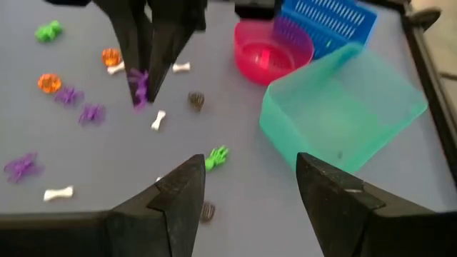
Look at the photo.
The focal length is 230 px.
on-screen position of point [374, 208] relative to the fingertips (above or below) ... Below.
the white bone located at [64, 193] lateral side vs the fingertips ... Left.
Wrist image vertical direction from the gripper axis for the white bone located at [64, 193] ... Down.
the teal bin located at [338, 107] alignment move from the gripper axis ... Right by 6.2 inches / down by 1.4 inches.
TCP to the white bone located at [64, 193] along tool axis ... 3.9 inches.
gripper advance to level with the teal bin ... 9.4 inches.
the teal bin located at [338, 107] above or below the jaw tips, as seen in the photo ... Above.
